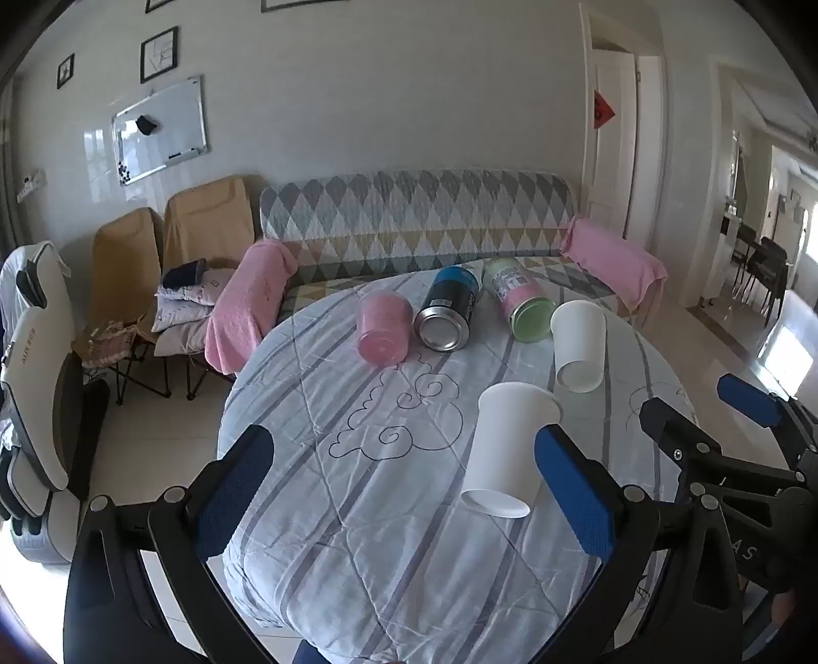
[request] Rotate this picture by 180°. Which side is the pink cup @ column 384, row 314 on relative to the green lid @ column 532, row 319, right or left?
[reply] Right
[request] Starting at the pink cup @ column 384, row 314 and applying the offset to the green lid @ column 532, row 319 twice, on which side of the green lid @ column 532, row 319 do you land, left or right?
[reply] Right
[request] Would a depth camera at this viewpoint give the blue can @ column 444, row 316 a lesser depth reading than the white paper cup @ column 501, row 482?
[reply] No
